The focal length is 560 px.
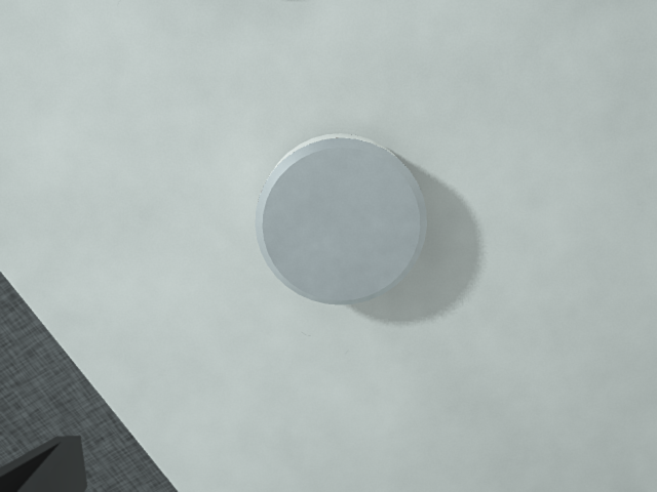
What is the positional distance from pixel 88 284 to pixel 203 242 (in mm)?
71

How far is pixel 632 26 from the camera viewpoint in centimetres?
28.2

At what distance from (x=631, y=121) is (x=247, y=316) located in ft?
0.766

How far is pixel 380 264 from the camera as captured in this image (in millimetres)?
279

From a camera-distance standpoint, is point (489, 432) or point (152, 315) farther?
point (489, 432)

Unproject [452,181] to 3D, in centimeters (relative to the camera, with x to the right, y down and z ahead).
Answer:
(6.7, -3.5, 30.3)

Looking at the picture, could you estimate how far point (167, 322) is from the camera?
325 millimetres

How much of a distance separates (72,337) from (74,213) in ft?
0.245

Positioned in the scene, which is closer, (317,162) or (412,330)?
(317,162)

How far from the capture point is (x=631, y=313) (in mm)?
325

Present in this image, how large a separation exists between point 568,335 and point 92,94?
0.295 m

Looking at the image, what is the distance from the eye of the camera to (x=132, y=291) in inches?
12.59

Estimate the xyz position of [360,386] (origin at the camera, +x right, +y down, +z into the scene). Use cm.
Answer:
(1.9, 8.5, 33.7)

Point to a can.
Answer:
(341, 219)

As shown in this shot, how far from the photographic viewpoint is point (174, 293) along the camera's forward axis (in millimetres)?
320

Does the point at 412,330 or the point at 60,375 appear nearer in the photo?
the point at 412,330

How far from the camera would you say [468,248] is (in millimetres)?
314

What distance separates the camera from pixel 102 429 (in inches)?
51.83
